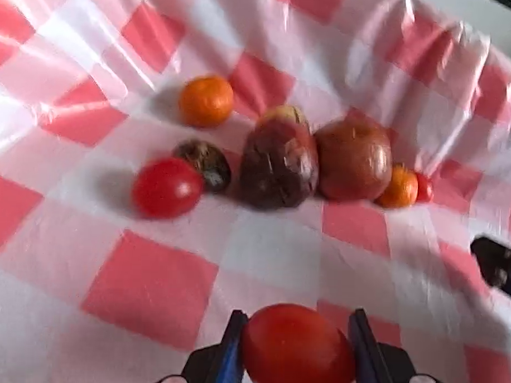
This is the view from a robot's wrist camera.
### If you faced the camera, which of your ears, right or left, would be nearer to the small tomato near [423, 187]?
Left.

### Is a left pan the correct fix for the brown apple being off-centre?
No.

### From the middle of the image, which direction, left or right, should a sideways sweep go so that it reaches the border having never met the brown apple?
Left.

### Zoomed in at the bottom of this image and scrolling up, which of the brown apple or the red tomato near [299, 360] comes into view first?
The red tomato.

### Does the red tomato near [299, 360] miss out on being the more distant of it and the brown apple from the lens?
Yes.

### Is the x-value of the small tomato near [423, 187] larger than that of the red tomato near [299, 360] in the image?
Yes.

